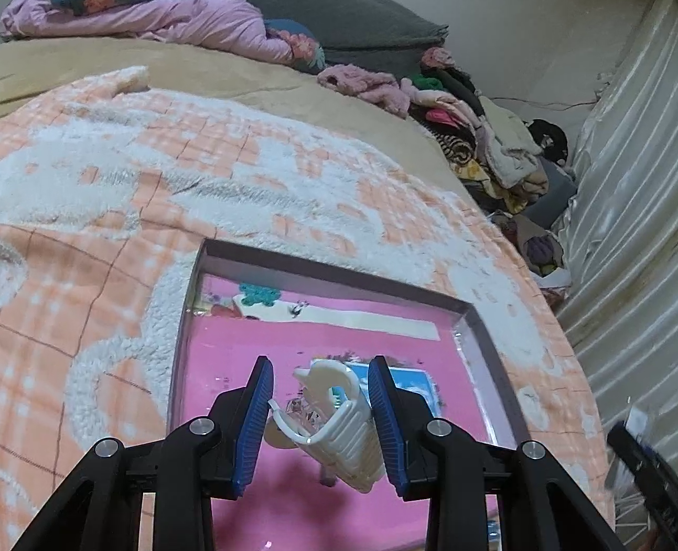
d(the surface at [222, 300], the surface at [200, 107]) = 43 centimetres
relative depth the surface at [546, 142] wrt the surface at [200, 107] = 114 centimetres
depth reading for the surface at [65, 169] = 24 centimetres
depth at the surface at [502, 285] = 54 centimetres
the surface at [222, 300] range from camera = 25 centimetres
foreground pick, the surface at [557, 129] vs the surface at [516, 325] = the surface at [516, 325]
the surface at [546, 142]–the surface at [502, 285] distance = 174 centimetres
